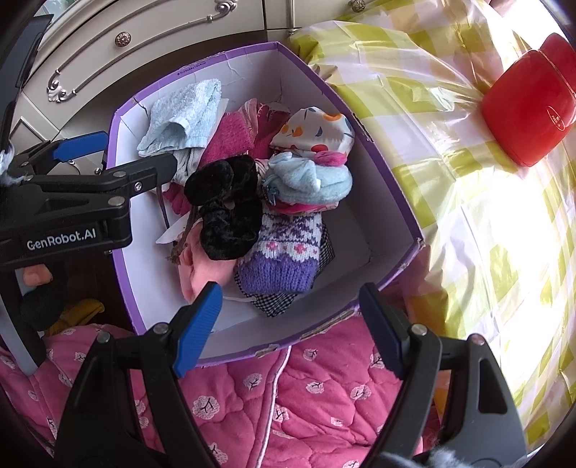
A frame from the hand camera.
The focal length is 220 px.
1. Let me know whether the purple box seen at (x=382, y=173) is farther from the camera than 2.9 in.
Yes
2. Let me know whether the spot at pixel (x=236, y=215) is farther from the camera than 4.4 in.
Yes
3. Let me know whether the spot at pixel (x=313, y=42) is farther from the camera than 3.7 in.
Yes
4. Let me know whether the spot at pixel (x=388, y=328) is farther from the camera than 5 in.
No
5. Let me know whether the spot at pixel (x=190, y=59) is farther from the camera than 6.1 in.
Yes
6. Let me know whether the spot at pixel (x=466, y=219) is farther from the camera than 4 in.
Yes
